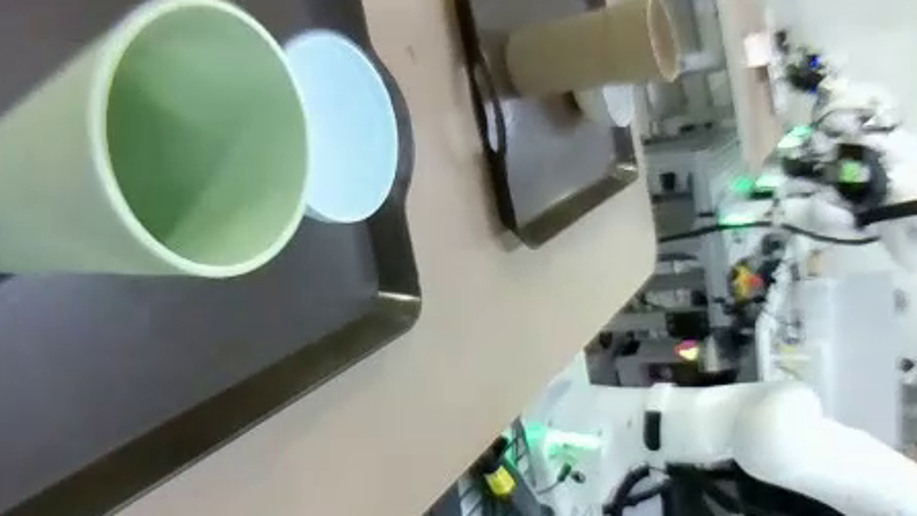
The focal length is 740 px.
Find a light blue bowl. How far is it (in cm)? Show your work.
Location: (342, 89)
Opposite edges: (333, 34), (359, 219)
Span in pixels = √((359 − 333)² + (219 − 34)²) = 187 px
Physical span ≈ 11.4 cm
Depth = focal length × physical span ÷ span in pixels = 740 × 11.4 ÷ 187 = 45.1 cm
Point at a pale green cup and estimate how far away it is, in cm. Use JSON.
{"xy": [156, 160], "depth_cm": 28.1}
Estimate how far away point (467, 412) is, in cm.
64.6
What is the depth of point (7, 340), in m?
0.294
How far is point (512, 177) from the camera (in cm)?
72.9
